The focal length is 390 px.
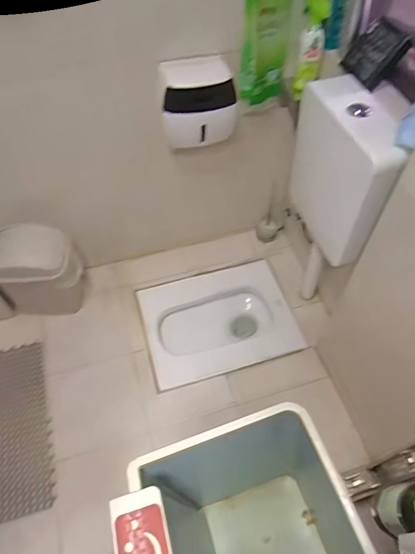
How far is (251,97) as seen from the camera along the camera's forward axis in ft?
3.918

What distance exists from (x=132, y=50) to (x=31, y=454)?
1444 mm

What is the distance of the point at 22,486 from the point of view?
115.3 centimetres

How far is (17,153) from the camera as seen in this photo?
5.004ft

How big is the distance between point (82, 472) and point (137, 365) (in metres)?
0.375

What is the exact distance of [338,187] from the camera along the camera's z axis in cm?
101.3

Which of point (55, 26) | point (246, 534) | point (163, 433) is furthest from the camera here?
point (55, 26)

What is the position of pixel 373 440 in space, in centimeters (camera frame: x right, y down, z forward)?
(52.7, 52.1, 121.1)

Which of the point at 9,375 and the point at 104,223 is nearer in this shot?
the point at 9,375

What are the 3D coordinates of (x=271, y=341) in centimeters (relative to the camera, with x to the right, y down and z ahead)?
(25.4, 25.8, 154.8)

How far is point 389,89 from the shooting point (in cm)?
98.3

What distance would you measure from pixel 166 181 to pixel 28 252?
1.938ft

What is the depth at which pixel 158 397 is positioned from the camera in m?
1.341

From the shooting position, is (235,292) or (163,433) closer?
(163,433)

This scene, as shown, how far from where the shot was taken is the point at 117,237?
5.406 feet

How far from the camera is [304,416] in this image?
1.590 feet

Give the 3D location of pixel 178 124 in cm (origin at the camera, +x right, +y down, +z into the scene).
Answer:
(-8.1, -42.7, 112.9)

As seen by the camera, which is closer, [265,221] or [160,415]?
[160,415]

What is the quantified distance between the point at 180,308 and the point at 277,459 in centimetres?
94.2

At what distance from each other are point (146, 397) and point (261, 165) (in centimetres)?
93.6

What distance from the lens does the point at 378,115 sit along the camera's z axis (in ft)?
2.992

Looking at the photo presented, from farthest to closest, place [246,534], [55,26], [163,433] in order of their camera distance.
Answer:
[55,26]
[163,433]
[246,534]

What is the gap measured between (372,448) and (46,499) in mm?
1006
